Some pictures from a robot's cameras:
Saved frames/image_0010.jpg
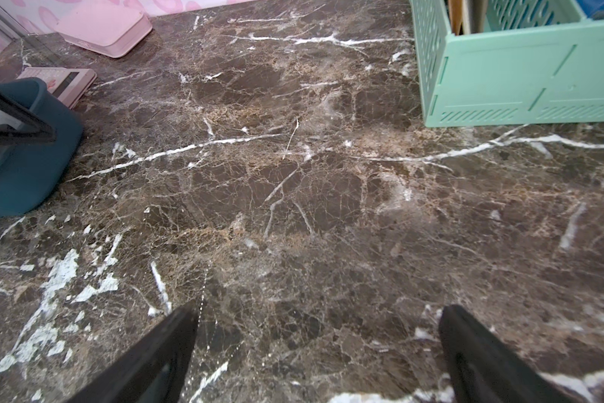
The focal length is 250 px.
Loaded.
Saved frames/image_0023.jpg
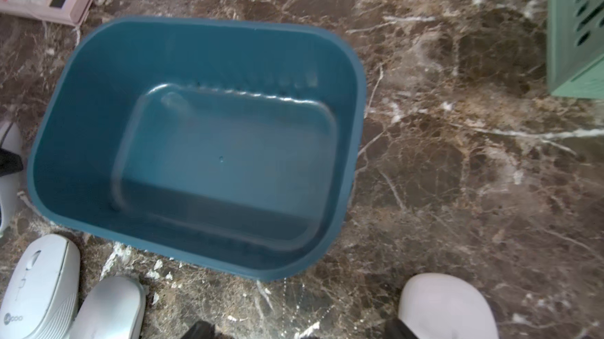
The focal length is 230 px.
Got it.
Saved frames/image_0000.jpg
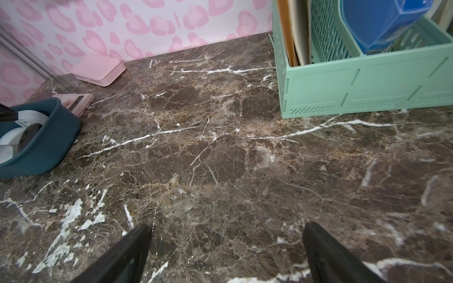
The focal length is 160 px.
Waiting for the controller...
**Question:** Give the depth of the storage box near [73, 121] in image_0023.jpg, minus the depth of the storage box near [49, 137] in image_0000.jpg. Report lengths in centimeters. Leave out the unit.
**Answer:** -12

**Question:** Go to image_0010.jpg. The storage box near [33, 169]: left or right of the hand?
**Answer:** left

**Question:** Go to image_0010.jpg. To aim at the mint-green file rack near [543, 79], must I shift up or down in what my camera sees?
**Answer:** up

